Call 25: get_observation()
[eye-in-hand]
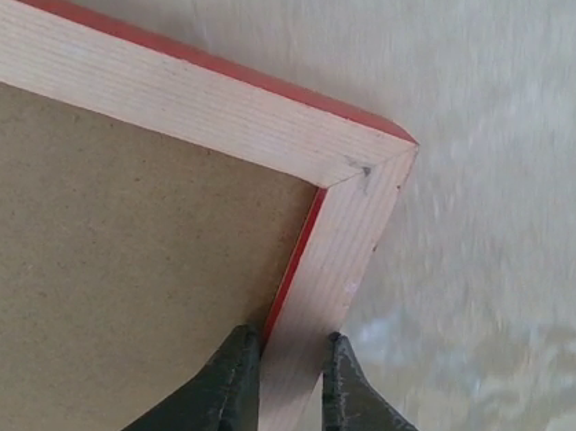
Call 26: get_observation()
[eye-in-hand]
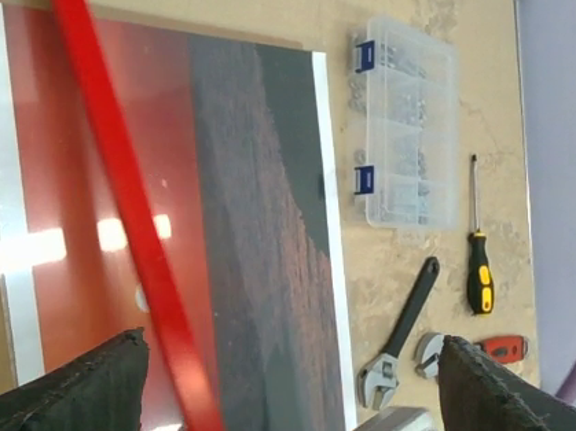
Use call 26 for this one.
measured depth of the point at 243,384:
488 mm
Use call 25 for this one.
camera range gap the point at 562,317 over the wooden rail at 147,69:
50 mm
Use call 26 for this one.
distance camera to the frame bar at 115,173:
409 mm
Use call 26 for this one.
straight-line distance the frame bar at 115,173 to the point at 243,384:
203 mm
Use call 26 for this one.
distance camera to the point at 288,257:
528 mm
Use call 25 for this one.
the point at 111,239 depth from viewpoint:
139 mm
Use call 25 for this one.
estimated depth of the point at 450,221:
155 mm
